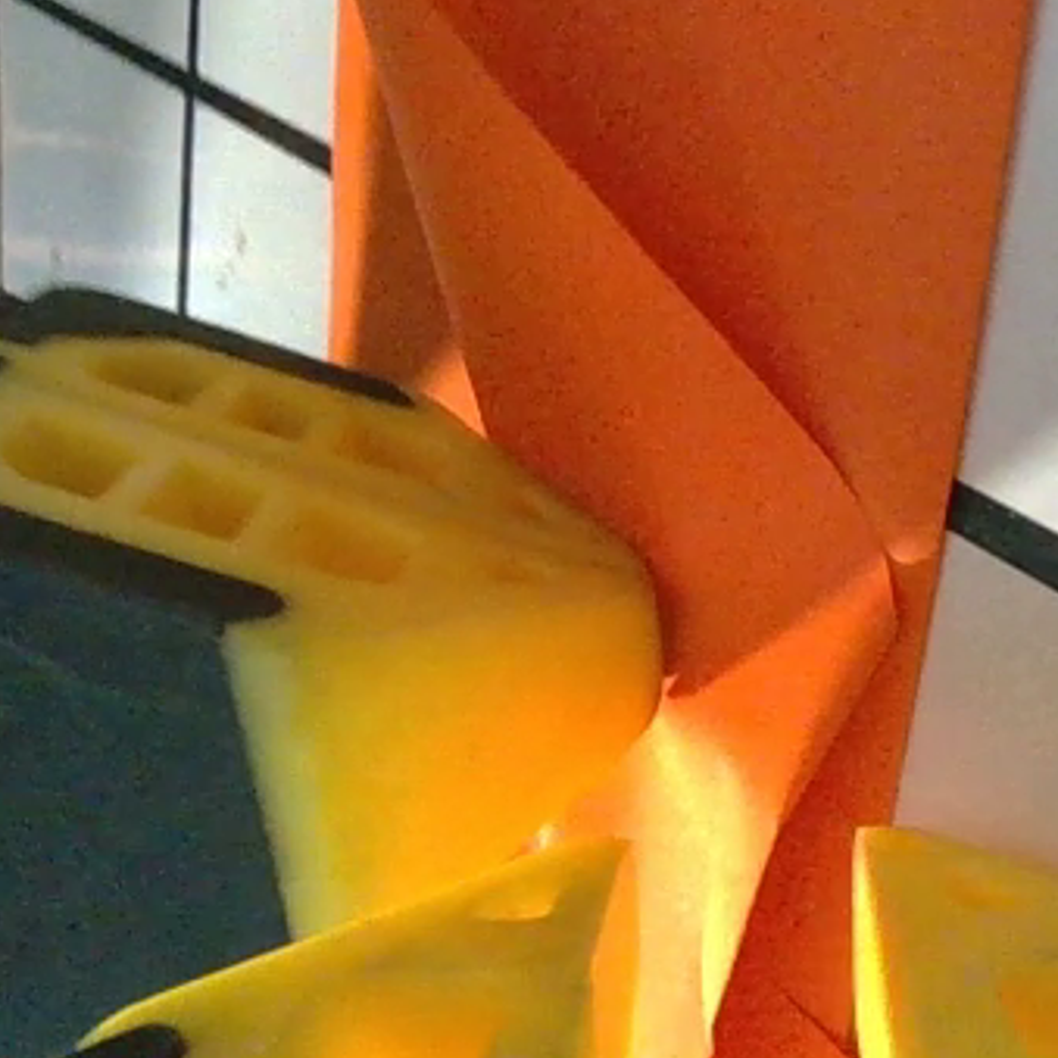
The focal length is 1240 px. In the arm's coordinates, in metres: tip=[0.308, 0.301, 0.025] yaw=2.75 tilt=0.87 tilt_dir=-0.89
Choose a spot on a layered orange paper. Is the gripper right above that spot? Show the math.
Layered orange paper: pixel (697, 42)
Where the gripper would land: (855, 846)
Gap right in the picture ≈ -0.014 m
Gap up in the picture ≈ 0.067 m
Picture right, in the arm's axes = (cos(yaw), sin(yaw)) = (cos(2.75), sin(2.75)) = (-0.924, 0.382)
Picture up, in the arm's axes = (-sin(yaw), cos(yaw)) = (-0.382, -0.924)
Move = gap right × picture right + gap up × picture up = -0.014 × (-0.924, 0.382) + 0.067 × (-0.382, -0.924) = (-0.013, -0.067) m
Target = tip + move = (0.308, 0.301) + (-0.013, -0.067) = (0.295, 0.234) m
Length of the move = √((-0.013)² + (-0.067)²) = 0.068 m
Lined up (within 0.02 m)? 0.068 ≥ 0.02, so no
